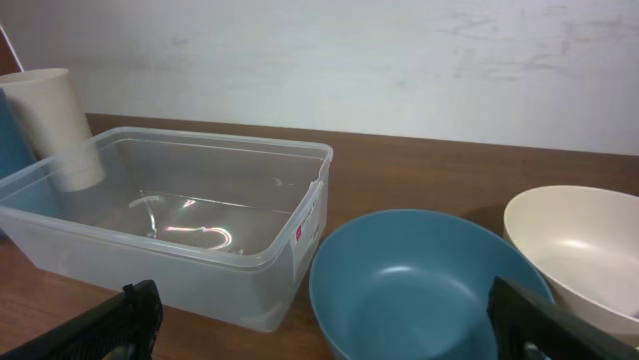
The gripper's remaining advance to be level with the container at [201, 216] is 29.1 cm.
The container at [201, 216] lies to the gripper's left.
The side offset from the fingertips to the blue bowl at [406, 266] works out to 8.6 cm right.
Along the gripper's pointing direction, the blue bowl lies ahead of the fingertips by 17.8 cm.
